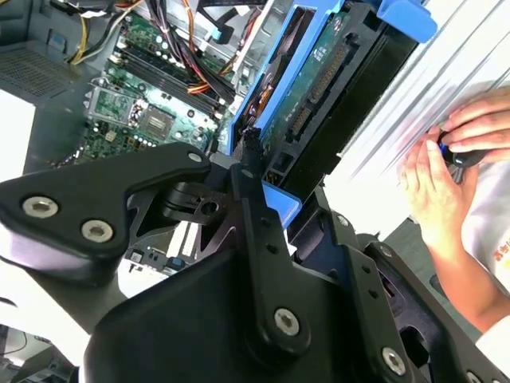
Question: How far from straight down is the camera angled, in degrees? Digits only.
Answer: 32

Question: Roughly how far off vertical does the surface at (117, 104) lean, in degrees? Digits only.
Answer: 83

